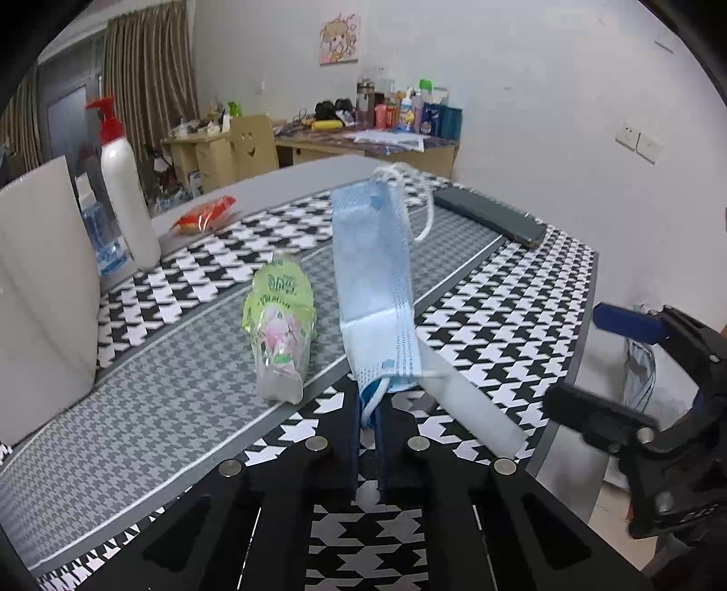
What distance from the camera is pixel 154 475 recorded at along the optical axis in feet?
0.336

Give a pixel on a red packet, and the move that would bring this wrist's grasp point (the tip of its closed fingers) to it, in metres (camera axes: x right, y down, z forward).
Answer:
(205, 213), offset (-0.189, -0.156, 0.144)

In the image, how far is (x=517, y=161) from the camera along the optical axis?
0.840 meters

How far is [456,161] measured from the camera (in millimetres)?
1012

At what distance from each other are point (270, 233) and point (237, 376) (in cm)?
17.9

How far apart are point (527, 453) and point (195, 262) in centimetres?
31.6

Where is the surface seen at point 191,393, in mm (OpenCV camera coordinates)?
(-107, 47, 143)

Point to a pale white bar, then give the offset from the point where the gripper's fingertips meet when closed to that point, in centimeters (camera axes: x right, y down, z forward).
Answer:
(468,399), offset (5.7, 1.1, 1.2)

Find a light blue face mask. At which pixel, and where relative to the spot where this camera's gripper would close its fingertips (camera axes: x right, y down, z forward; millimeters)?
(373, 281), offset (4, -55, 26)

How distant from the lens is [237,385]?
151 millimetres

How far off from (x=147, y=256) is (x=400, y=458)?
0.986 feet

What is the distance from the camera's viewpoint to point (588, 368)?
0.167m

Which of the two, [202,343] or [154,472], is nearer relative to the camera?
[154,472]

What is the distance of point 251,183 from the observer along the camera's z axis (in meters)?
0.411

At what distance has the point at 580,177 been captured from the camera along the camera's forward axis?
0.694 metres

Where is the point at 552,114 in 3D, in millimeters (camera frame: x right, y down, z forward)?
(667, -720, 629)

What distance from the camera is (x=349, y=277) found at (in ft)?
0.520

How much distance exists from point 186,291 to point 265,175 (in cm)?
32.6

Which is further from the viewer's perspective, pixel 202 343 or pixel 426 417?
pixel 202 343

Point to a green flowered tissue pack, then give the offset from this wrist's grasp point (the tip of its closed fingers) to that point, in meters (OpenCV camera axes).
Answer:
[282, 326], offset (-0.039, -0.030, -0.003)

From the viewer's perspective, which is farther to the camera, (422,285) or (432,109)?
(432,109)
